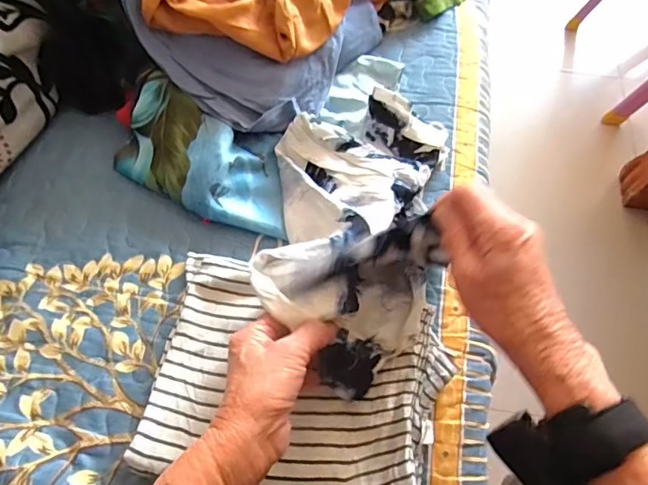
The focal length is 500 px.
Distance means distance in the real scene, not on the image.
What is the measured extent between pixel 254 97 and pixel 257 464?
0.379m

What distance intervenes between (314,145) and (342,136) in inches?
1.25

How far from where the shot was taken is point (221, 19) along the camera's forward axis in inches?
20.37

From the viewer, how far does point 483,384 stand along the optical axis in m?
0.464

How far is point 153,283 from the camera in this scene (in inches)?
19.41

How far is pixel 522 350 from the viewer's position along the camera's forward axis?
11.39 inches

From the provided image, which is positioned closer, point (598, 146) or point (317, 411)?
point (317, 411)

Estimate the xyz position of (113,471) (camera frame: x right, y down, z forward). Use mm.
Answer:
(-171, 188, 419)

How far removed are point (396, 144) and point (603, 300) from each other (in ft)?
2.370

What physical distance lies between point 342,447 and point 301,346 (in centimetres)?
10.9

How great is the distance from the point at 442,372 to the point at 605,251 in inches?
30.12

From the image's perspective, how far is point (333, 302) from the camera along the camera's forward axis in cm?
39.6

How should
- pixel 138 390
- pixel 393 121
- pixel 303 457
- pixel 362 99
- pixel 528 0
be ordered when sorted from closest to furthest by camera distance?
pixel 303 457 → pixel 138 390 → pixel 393 121 → pixel 362 99 → pixel 528 0

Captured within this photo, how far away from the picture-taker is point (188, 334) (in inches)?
17.85

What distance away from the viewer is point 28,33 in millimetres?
540

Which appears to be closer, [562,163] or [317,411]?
[317,411]

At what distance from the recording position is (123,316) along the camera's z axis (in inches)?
18.86

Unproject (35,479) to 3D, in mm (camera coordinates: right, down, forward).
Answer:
(-227, 188, 410)

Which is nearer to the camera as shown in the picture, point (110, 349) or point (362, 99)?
point (110, 349)

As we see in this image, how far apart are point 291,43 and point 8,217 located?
1.131 feet

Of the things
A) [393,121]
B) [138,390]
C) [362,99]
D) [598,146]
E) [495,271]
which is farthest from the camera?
[598,146]

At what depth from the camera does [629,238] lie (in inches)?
38.20

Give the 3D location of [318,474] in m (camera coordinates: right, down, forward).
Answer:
(-0.003, 0.186, 0.401)
